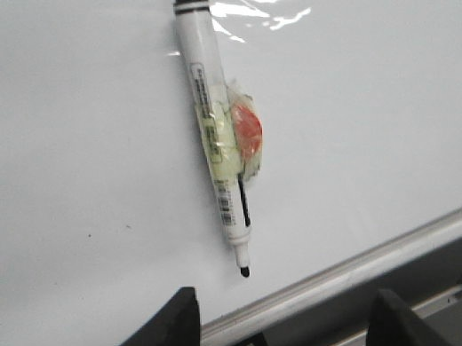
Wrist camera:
The distance separating the marker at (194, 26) from the fingertips is 12.5 cm.
